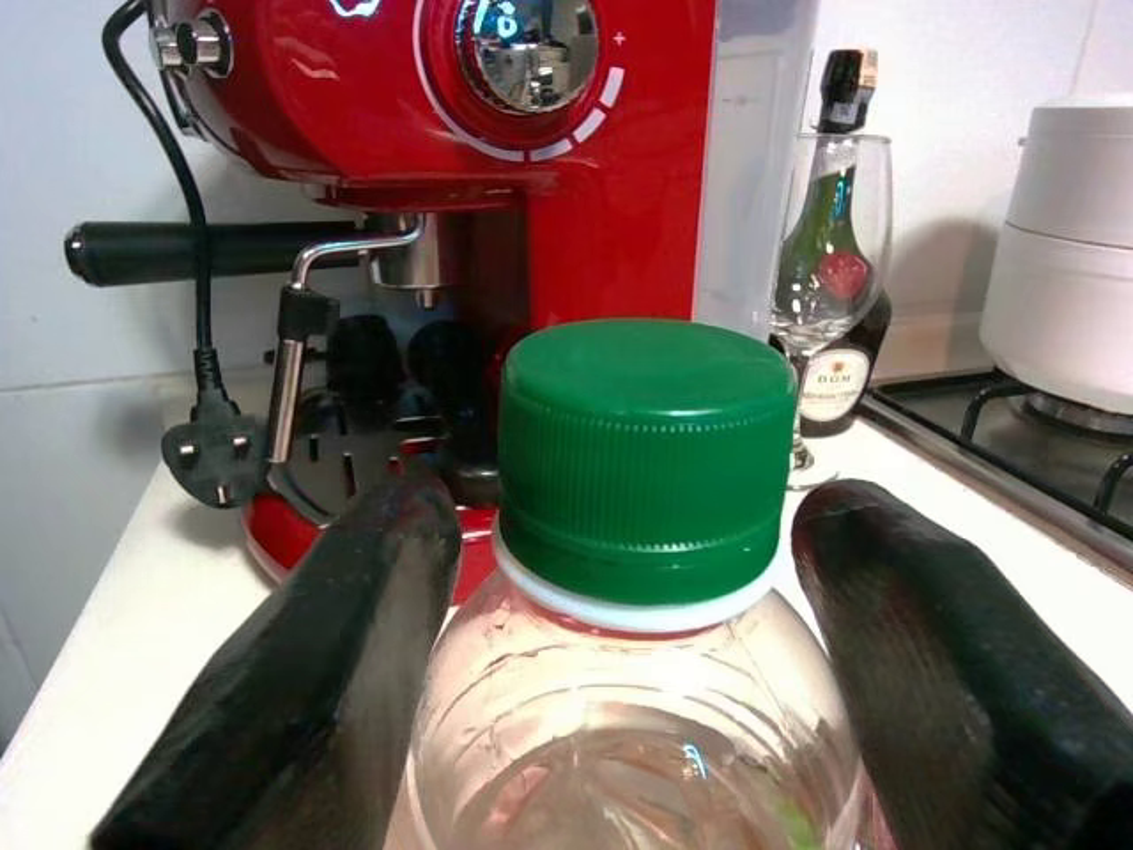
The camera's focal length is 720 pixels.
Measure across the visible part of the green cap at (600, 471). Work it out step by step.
Actual size ≈ 3.1 cm
Edges: (497, 461), (784, 489)
Apparent size = √((784 − 497)² + (489 − 461)²) = 288 px
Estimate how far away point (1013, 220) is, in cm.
46.2
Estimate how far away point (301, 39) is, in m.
0.214
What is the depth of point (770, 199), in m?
0.301
